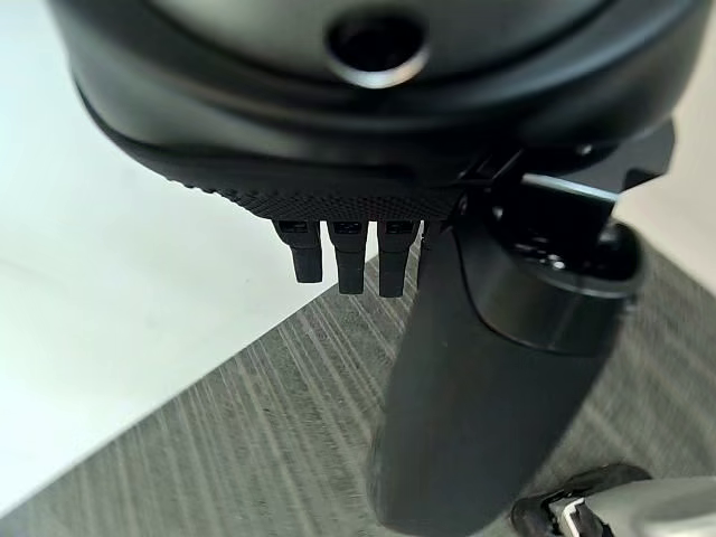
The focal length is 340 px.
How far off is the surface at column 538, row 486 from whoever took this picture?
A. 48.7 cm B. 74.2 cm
A

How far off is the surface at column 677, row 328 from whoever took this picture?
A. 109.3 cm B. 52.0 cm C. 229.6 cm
B

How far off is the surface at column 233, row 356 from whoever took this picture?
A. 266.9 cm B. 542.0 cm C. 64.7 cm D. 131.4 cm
C

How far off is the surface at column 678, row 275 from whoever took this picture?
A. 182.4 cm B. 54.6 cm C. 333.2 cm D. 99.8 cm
B

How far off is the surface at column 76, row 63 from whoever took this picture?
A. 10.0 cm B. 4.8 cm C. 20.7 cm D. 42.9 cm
B

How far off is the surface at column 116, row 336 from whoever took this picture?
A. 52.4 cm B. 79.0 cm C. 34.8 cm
A

